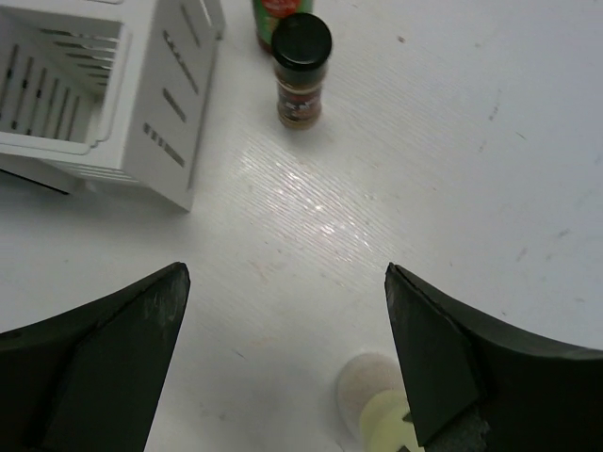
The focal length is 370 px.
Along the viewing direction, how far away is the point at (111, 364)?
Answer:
Approximately 91 mm.
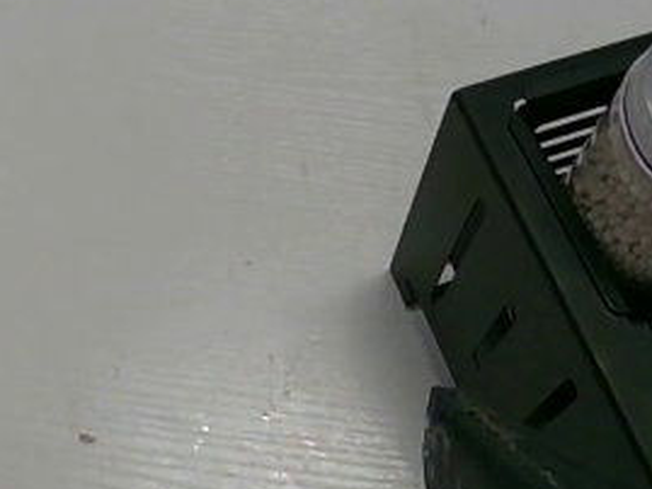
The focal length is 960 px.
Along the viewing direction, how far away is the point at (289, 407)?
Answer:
Approximately 384 mm.
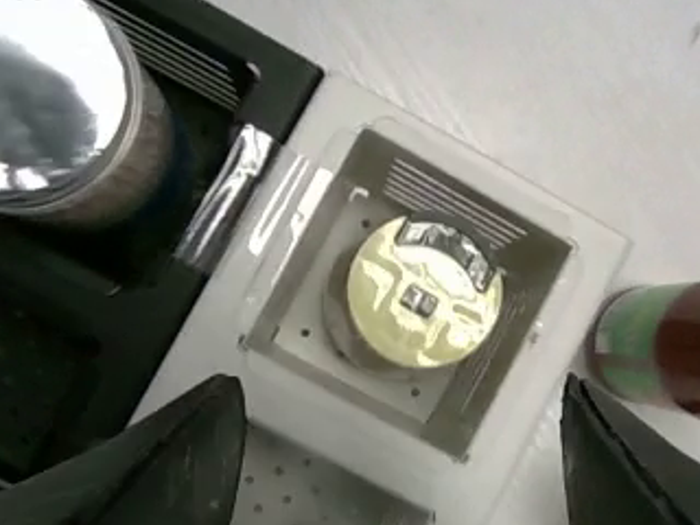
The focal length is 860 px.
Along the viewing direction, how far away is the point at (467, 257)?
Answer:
Approximately 255 mm.
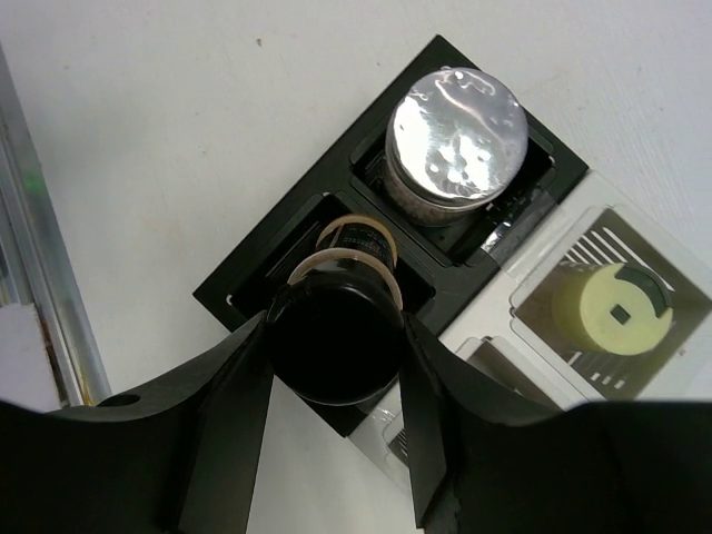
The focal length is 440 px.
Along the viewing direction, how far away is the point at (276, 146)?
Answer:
Approximately 358 mm.
